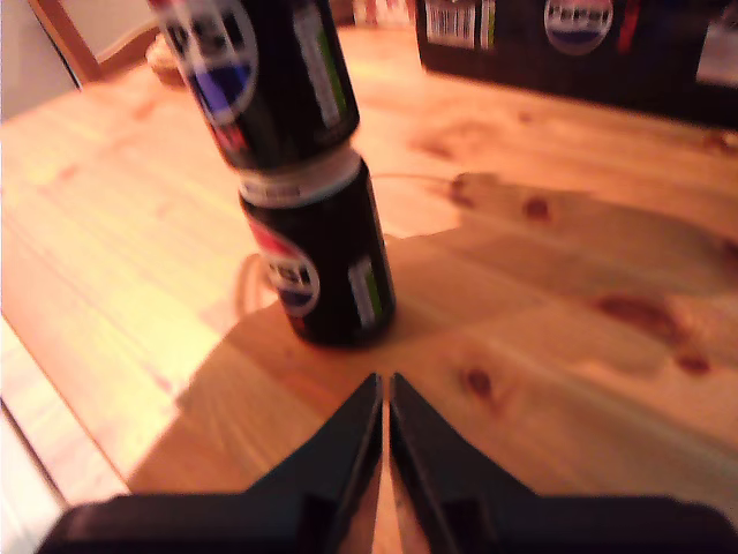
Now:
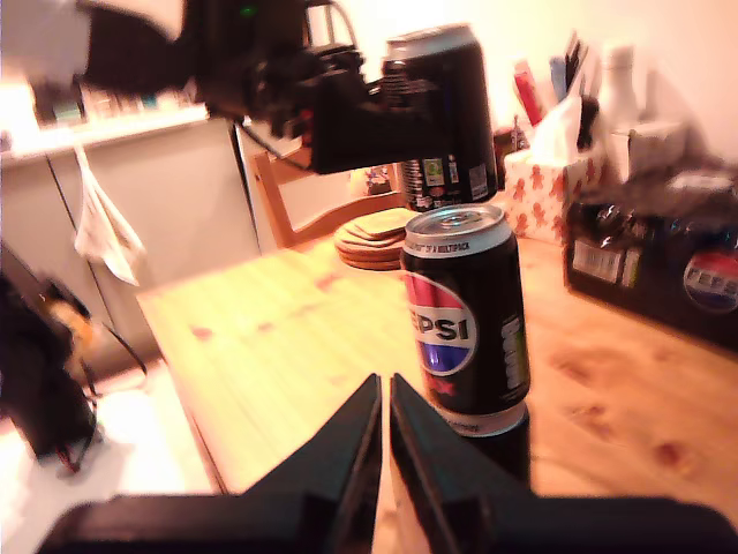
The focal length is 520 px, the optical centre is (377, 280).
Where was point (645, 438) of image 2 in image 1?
[513, 198]
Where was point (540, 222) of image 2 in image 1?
[390, 3]
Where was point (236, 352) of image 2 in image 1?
[34, 205]
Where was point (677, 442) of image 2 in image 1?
[545, 194]
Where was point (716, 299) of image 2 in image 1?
[580, 37]
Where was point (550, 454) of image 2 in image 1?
[413, 234]
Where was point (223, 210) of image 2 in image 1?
[30, 73]
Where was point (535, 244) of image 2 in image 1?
[389, 34]
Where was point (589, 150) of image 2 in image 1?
out of view
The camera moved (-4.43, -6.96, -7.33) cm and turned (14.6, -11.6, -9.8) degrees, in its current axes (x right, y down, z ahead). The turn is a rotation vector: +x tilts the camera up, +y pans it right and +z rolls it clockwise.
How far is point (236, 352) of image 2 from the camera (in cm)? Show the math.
In image 1: (34, 205)
Lens distortion: small
Corrected for the turn = (34, 205) rotated by (-14.6, 11.6, 9.8) degrees = (177, 296)
Shift in x = 177 - 236 = -59 px
Pixels from centre = 177 - 377 = -200 px
Depth = (focal length · move right - pixels from centre · move ahead) / shift = (520 · (-4.43) - (-200) · (-7.33)) / (-59) = (-2303.6 - 1466) / (-59) = -3769.6 / (-59) = 63.9 cm
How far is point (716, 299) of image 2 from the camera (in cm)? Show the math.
In image 1: (580, 37)
Lens distortion: small
Corrected for the turn = (580, 37) rotated by (-14.6, 11.6, 9.8) degrees = (722, 214)
Shift in y = 214 - 299 = -85 px
Pixels from centre = 214 - 280 = -66 px
Depth = (focal length · move down - pixels from centre · move ahead) / shift = (520 · (-6.96) - (-66) · (-7.33)) / (-85) = (-3619.2 - 483.78) / (-85) = -4102.98 / (-85) = 48.3 cm
